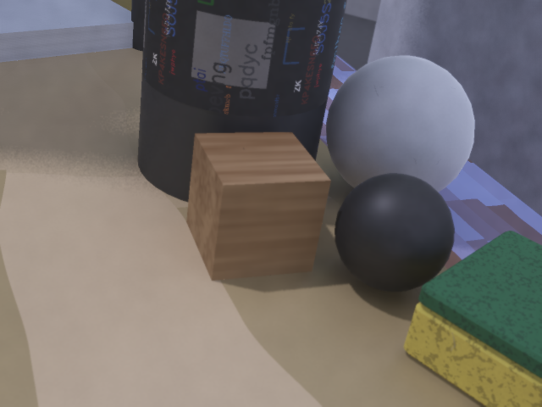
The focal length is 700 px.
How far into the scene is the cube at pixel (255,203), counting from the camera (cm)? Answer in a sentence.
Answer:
It's roughly 22.1 centimetres from the lens.
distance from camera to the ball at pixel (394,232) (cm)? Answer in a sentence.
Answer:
It's 21.6 centimetres away.
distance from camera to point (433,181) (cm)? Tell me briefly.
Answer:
Depth: 26.9 centimetres.
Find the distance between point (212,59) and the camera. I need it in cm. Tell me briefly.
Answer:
24.2 centimetres from the camera.
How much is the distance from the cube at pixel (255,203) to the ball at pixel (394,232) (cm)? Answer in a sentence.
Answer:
That's roughly 4.4 centimetres.
